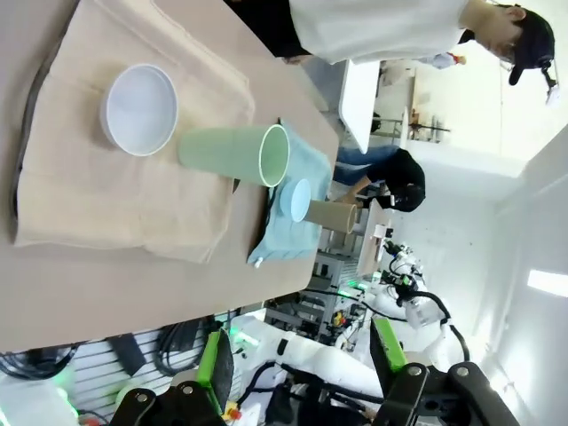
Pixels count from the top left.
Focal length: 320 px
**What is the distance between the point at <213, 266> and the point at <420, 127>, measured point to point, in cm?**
Best guess: 384.3 centimeters.

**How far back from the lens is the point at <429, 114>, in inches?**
Roughly 145.5 inches from the viewpoint.

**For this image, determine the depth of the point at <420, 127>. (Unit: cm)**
Somewhere near 375.7 centimeters.

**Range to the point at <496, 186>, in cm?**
Estimated at 360.0 centimeters.

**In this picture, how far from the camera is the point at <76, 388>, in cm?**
That's 54.2 centimeters.

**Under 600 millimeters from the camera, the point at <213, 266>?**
No

